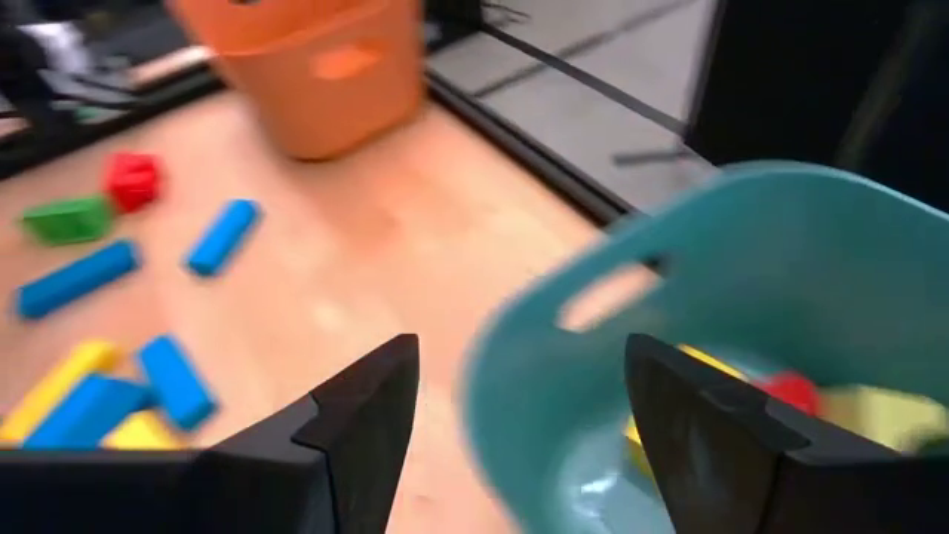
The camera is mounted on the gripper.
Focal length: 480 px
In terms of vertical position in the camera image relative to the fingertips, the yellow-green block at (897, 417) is further down.
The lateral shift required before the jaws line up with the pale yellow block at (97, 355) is 27.4cm to the left.
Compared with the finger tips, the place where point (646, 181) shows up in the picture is higher.
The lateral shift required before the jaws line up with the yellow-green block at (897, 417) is 15.6cm to the right.
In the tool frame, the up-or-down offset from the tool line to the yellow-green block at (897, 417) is 6.6cm down.
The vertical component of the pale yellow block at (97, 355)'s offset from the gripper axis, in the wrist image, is 11.5cm down.
